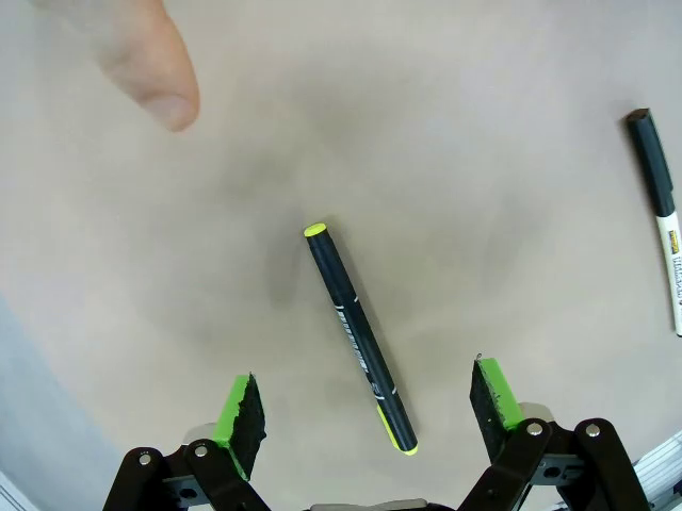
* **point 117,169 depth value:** 149 millimeters
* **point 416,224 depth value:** 156 millimeters
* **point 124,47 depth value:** 127 millimeters
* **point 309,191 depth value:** 152 millimeters
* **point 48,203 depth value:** 155 millimeters
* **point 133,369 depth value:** 191 millimeters
